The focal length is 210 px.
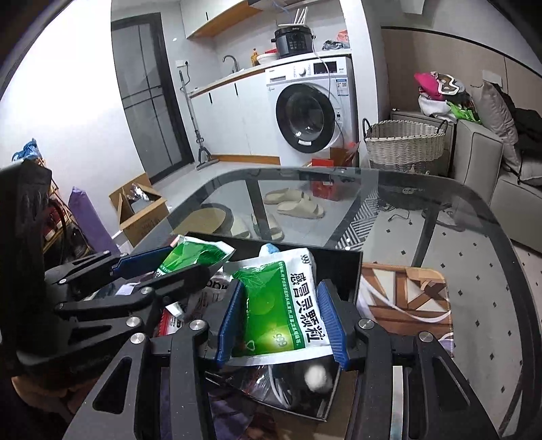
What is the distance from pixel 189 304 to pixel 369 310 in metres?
0.16

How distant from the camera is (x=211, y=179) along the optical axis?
0.54m

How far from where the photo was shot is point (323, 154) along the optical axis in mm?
1274

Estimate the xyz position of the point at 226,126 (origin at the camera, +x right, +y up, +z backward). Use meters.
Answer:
(-0.530, 1.061, -1.792)

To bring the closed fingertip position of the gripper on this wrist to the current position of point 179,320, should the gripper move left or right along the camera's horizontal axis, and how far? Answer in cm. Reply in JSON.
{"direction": "left", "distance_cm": 7.5}

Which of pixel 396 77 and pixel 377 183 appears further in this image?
pixel 396 77

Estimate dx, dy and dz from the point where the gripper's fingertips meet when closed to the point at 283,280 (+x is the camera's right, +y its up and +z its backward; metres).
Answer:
(0.000, 0.007, -0.002)

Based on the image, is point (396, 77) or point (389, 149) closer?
point (389, 149)

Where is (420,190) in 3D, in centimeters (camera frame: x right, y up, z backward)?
(31.8, 10.1, -38.8)

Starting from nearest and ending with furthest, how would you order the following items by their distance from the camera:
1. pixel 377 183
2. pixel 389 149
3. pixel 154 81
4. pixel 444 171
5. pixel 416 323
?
pixel 416 323 → pixel 377 183 → pixel 389 149 → pixel 444 171 → pixel 154 81

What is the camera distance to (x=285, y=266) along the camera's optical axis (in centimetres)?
13.9

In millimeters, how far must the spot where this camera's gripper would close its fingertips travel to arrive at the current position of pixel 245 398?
107

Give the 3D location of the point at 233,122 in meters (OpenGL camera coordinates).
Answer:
(-0.445, 1.052, -1.715)

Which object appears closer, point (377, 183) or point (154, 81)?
point (377, 183)

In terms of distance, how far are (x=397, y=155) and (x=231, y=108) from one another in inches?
59.12

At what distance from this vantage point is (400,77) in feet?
3.30

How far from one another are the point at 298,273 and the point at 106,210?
5.090 ft

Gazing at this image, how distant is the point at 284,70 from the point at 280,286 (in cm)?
144.6

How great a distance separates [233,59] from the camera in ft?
5.53

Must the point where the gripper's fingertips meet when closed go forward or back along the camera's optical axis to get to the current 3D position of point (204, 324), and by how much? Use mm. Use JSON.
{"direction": "back", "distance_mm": 51}

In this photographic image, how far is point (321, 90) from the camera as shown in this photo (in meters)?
1.00

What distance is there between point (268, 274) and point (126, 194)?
141.2 centimetres

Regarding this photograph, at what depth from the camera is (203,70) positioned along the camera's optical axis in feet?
5.75

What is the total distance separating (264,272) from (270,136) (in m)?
1.69

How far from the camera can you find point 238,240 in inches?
7.31

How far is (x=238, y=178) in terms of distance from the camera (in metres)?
0.55

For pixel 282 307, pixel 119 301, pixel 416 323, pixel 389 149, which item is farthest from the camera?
pixel 389 149
